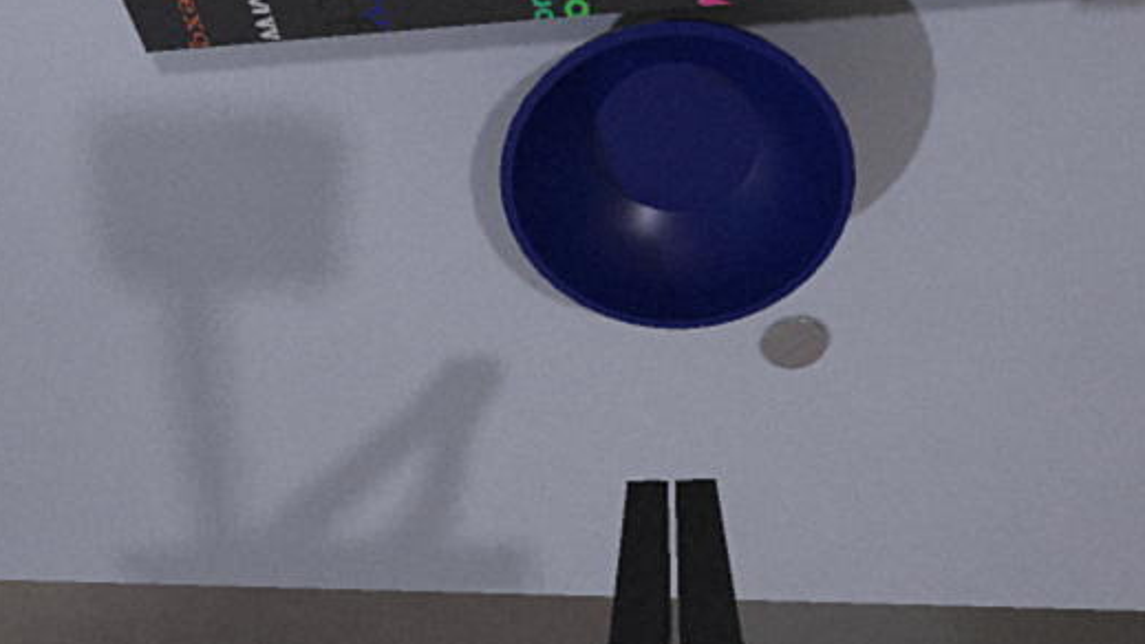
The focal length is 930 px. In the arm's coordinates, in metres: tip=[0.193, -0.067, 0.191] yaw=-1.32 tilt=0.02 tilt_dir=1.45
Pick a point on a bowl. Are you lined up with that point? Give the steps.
Bowl: at (678, 175)
Going straight down, the gripper lands at: (671, 126)
Error right in the image: about 0.001 m
Error up in the image: about -0.015 m
Image right, in the arm's axes = (cos(yaw), sin(yaw)) = (cos(-1.32), sin(-1.32)) = (0.248, -0.969)
Image up, in the arm's axes = (-sin(yaw), cos(yaw)) = (0.969, 0.248)
Move = error right * image right + error up * image up = 0.001 * (0.248, -0.969) + (-0.015) * (0.969, 0.248) = (-0.014, -0.005) m
New position = tip + move = (0.193, -0.067) + (-0.014, -0.005) = (0.179, -0.072) m
Length of the move = sqrt((-0.014)^2 + (-0.005)^2) = 0.015 m
Lined up (within 0.02 m)? 0.015 < 0.02, so yes
